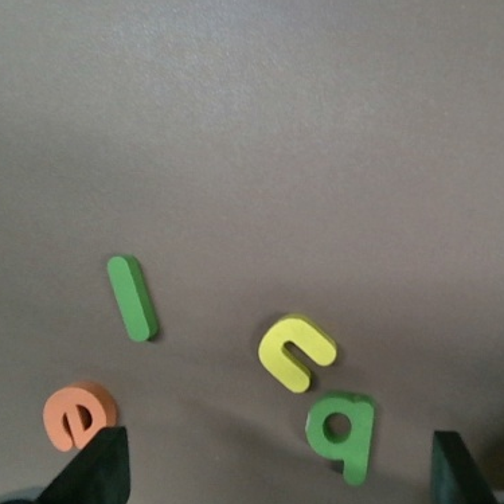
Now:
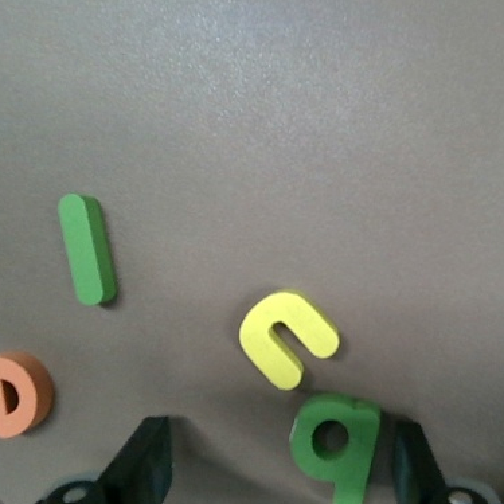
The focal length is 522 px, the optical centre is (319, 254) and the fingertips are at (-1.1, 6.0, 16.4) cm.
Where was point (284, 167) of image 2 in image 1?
[284, 203]
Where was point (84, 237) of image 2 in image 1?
[129, 289]
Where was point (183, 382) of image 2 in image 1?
[217, 393]
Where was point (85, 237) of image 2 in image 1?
[130, 288]
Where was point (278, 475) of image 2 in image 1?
[299, 457]
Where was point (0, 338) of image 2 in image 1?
[71, 371]
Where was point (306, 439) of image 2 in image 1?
[318, 429]
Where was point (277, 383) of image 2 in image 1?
[292, 388]
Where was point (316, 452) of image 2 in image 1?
[327, 437]
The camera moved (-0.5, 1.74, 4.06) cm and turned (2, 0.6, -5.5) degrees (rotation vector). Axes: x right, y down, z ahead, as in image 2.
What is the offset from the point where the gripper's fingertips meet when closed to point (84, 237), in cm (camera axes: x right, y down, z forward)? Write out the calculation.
In image 1: (129, 289)
Lens distortion: small
Without the rotation = (129, 289) rotated by (-2, -0.6, 5.5) degrees = (119, 289)
Parallax in y = 289 - 237 = 52 px
Pixels from centre = 289 - 254 = 35 px
Depth = (focal length × move down - pixels from centre × move ahead) / parallax = (522 × 1.74 - 35 × 4.06) / 52 = (908.28 - 142.1) / 52 = 766.18 / 52 = 14.7 cm
Right of the camera = (x - centre x) × depth / focal length = (84 - 319) × 14.7 / 522 = -6.6 cm
Down from the camera = (y - centre y) × depth / focal length = (237 - 254) × 14.7 / 522 = -0.5 cm
Offset = (right, down, depth) - fingertips = (-6.6, -0.5, 14.7) - (-1.1, 6.0, 16.4) = (-5.5, -6.5, -1.7) cm
If I closed now, would that point be between the fingertips? no
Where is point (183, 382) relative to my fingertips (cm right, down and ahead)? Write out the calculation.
In image 1: (217, 393)
Lens distortion: small
Without the rotation = (217, 393) rotated by (-2, -0.6, 5.5) degrees = (196, 402)
Parallax in y = 402 - 382 = 20 px
Pixels from centre = 402 - 254 = 148 px
Depth = (focal length × move down - pixels from centre × move ahead) / parallax = (522 × 1.74 - 148 × 4.06) / 20 = (908.28 - 600.88) / 20 = 307.4 / 20 = 15.4 cm
Right of the camera = (x - centre x) × depth / focal length = (183 - 319) × 15.4 / 522 = -4.0 cm
Down from the camera = (y - centre y) × depth / focal length = (382 - 254) × 15.4 / 522 = 3.8 cm
Offset = (right, down, depth) - fingertips = (-4.0, 3.8, 15.4) - (-1.1, 6.0, 16.4) = (-2.9, -2.2, -1.0) cm
If I closed now, would that point be between the fingertips? no
